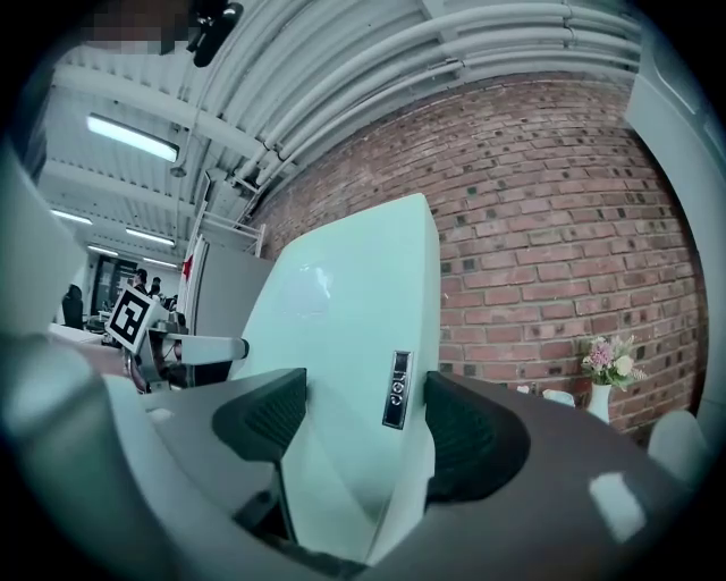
farther item, the folder at x=342, y=330 vs the spot at pixel x=323, y=150: the spot at pixel x=323, y=150
closest between the spot at pixel x=280, y=168 and the spot at pixel x=276, y=333: the spot at pixel x=276, y=333
Distance (the spot at pixel x=327, y=281, the spot at pixel x=245, y=292): 38 inches
closer: the spot at pixel x=356, y=284 or the spot at pixel x=492, y=235: the spot at pixel x=356, y=284
the spot at pixel x=245, y=292 depth from viewpoint: 34 inches
estimated depth of the spot at pixel x=327, y=281: 5 inches
